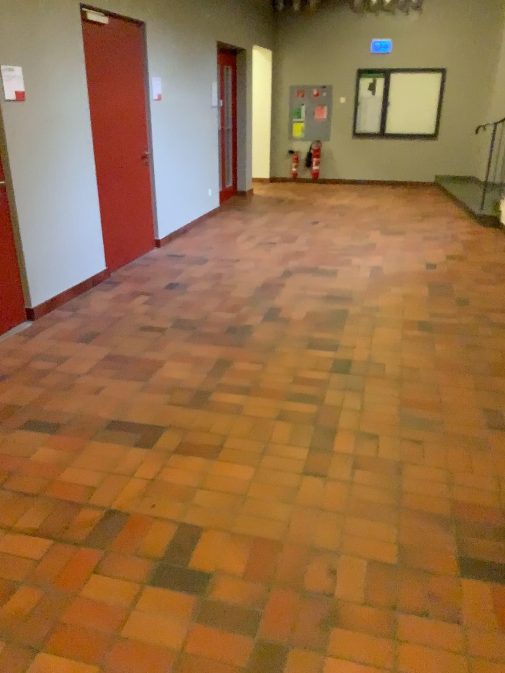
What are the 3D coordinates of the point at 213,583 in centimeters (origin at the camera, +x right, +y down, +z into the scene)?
(-13, 85, 187)

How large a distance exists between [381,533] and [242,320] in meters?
2.24

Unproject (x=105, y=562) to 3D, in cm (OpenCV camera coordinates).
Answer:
(-51, 82, 195)

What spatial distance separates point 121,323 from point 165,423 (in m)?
1.45

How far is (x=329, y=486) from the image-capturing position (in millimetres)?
2342

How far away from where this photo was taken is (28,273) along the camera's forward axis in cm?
399

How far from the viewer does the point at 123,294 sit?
4625 millimetres

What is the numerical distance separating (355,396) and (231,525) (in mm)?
1187

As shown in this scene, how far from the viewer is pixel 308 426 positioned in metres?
2.78

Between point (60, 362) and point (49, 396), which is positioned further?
point (60, 362)

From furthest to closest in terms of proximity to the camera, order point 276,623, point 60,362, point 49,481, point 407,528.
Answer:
1. point 60,362
2. point 49,481
3. point 407,528
4. point 276,623

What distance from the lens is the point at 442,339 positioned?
3.80 m

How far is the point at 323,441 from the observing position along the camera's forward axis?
2652 mm

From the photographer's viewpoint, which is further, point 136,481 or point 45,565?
point 136,481

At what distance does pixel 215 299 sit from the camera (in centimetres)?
451

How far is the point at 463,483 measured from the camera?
235 centimetres

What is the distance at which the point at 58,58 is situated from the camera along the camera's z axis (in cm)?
407

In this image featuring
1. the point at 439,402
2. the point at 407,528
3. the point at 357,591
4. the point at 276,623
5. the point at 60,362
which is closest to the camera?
the point at 276,623

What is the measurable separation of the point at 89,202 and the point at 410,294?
280 centimetres

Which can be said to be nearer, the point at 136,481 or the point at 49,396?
the point at 136,481

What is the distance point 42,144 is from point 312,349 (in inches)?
95.2

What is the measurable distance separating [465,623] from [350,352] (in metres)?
2.01

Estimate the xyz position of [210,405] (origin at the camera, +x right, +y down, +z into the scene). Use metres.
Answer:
(-0.22, 0.41, 2.98)
